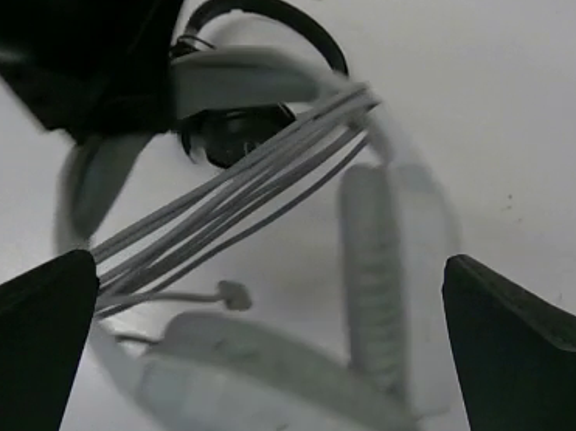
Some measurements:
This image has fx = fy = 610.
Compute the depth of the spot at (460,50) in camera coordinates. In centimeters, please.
roughly 57.1cm
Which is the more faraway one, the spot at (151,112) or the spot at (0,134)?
the spot at (0,134)
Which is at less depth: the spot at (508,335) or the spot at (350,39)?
the spot at (508,335)
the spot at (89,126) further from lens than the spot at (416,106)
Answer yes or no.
no
